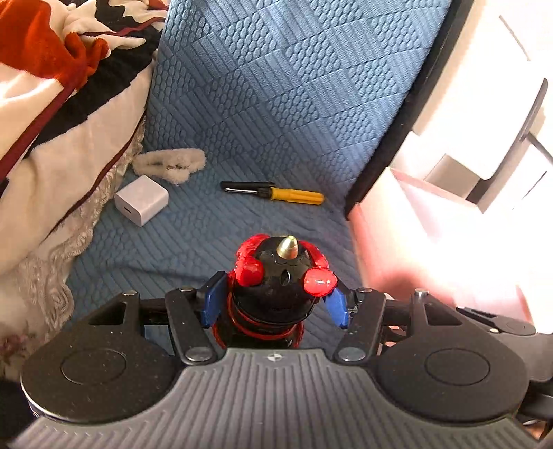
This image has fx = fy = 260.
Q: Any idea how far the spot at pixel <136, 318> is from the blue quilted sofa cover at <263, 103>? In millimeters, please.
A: about 342 mm
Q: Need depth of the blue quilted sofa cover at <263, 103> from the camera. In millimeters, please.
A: about 350 mm
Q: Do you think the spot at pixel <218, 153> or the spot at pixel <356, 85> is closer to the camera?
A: the spot at pixel <356, 85>
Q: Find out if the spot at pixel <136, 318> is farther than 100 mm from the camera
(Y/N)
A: N
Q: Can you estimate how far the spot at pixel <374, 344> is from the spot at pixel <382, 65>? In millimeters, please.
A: about 371 mm
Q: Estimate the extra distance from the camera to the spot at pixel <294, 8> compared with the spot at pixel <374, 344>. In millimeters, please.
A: about 189 mm
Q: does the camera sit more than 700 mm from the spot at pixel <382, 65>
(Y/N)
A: N
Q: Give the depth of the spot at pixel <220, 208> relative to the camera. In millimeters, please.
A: about 362 mm
